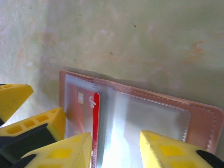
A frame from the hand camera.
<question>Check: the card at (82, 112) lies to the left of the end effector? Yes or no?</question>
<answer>yes</answer>
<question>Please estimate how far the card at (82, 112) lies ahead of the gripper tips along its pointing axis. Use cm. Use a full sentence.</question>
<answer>The gripper's remaining advance to be level with the card at (82, 112) is 5.6cm.</answer>
